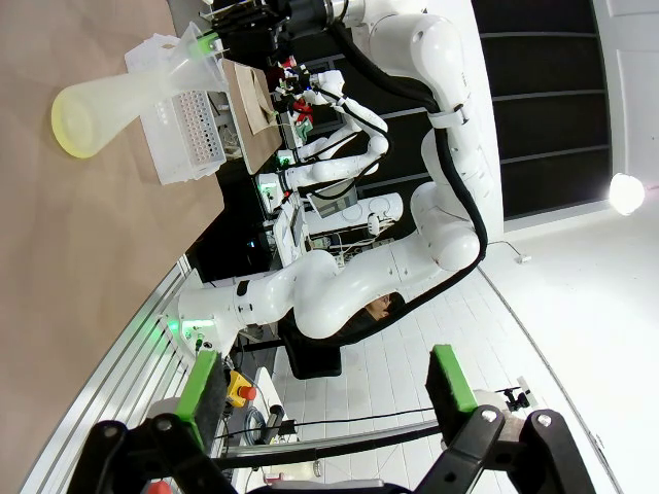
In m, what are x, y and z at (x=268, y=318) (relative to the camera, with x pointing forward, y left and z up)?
(0.854, 0.140, -0.152)

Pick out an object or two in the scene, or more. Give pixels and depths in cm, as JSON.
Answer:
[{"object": "red stop button", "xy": [244, 390], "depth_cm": 93.4}]

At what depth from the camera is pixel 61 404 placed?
298mm

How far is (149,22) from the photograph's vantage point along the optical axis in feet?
2.113

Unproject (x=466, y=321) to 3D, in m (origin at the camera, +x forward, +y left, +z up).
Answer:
(3.309, -1.305, -0.643)

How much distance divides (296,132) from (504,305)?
2.735 metres

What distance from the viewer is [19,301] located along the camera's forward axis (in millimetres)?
278

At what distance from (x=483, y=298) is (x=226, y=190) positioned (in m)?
2.765

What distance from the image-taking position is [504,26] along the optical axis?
369.5 centimetres

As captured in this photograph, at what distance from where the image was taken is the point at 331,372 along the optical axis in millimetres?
2704

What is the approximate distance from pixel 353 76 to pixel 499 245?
2.801 metres

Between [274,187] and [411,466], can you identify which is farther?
[411,466]

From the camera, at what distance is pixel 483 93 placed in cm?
400.0

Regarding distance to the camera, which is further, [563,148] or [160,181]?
[563,148]

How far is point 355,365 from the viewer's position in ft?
10.486

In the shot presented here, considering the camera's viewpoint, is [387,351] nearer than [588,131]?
Yes

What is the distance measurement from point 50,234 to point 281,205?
5.923ft

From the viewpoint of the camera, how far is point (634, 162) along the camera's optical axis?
3.817m
